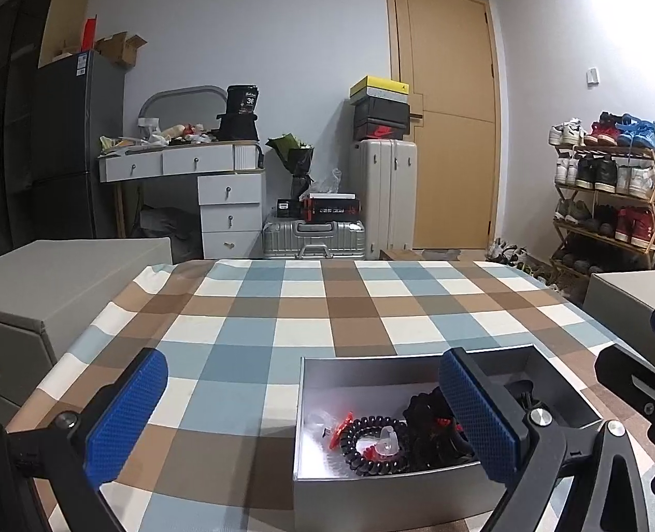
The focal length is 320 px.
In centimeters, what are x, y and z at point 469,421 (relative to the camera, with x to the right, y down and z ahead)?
(4.4, 4.7, 8.3)

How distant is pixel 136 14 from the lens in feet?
4.810

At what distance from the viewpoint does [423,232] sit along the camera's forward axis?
7.489 ft

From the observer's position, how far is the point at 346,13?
169.5 cm

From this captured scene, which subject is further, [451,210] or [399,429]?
[451,210]

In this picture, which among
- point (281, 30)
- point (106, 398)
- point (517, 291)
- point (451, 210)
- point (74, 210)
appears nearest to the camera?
point (106, 398)

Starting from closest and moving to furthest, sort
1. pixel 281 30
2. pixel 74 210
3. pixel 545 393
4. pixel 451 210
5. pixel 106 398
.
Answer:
pixel 106 398, pixel 545 393, pixel 74 210, pixel 281 30, pixel 451 210

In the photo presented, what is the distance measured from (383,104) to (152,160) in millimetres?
1287

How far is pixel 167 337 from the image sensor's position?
321mm

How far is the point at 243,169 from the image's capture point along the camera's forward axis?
1.568 metres

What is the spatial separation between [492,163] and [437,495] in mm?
2549

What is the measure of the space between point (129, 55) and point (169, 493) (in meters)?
2.448

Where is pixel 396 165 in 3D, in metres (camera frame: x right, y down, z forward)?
(0.366, -0.520, 1.584)

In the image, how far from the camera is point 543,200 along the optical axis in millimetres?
1786

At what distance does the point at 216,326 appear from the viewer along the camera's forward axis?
13.96 inches

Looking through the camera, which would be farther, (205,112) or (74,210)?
(205,112)

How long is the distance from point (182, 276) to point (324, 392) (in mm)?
372

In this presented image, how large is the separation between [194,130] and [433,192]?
5.449 feet

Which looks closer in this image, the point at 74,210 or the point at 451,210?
the point at 74,210

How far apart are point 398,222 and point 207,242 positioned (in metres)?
1.047

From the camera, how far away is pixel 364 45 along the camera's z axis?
179.1 centimetres

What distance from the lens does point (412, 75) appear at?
1896mm

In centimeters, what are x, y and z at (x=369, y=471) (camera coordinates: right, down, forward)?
(2.8, 12.7, 16.7)
